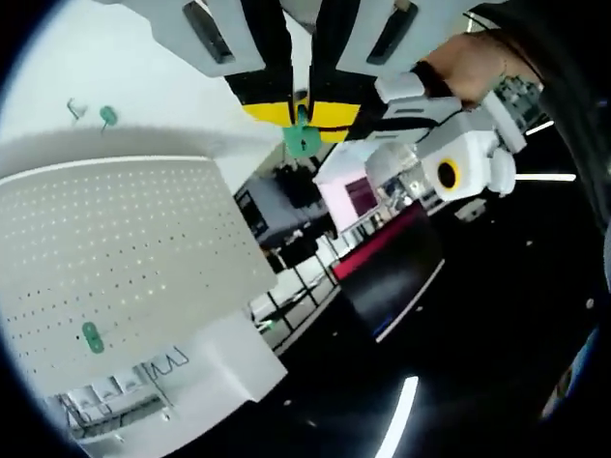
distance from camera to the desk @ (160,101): 23.8cm
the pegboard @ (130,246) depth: 24.1cm
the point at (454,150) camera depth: 11.8cm
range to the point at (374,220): 392.9cm
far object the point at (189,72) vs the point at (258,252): the point at (258,252)
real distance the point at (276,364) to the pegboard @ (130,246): 299.0cm
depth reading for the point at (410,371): 165.4cm
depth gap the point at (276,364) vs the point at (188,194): 211.8cm
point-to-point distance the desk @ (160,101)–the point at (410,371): 271.5cm
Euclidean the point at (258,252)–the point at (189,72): 39.6cm
